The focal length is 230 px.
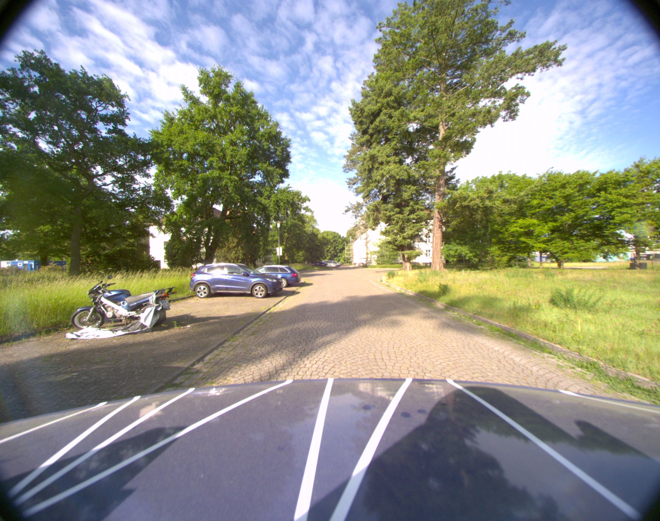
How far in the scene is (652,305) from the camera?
6777 mm

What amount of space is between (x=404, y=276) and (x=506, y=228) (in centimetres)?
1880

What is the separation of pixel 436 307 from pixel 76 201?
997 inches

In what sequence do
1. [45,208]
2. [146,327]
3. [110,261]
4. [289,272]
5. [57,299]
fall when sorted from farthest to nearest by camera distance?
1. [110,261]
2. [45,208]
3. [289,272]
4. [57,299]
5. [146,327]

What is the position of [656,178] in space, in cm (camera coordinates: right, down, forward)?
(2678, -699, 1909)

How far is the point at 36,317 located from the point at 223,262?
153ft

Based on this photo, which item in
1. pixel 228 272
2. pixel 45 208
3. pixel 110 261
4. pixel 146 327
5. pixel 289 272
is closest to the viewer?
pixel 146 327

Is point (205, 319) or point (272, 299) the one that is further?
point (272, 299)

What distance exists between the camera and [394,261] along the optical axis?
2252 inches

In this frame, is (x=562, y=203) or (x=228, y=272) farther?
(x=562, y=203)

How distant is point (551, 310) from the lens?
6.36m

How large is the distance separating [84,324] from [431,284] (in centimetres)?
1330

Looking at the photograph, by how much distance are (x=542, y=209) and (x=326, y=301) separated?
27563mm

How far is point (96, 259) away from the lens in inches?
1061

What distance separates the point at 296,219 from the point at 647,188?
58.7m

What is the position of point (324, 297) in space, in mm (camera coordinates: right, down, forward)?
(-338, 1621, 10890)

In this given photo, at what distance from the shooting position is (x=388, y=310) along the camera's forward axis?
7982mm

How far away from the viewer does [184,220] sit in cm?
3399

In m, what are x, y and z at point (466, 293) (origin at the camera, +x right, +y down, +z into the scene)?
(5.23, 1.17, 8.94)

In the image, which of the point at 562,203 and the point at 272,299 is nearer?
the point at 272,299

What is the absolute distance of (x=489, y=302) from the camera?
744cm

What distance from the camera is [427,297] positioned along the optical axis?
979cm

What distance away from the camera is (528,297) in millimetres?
8291
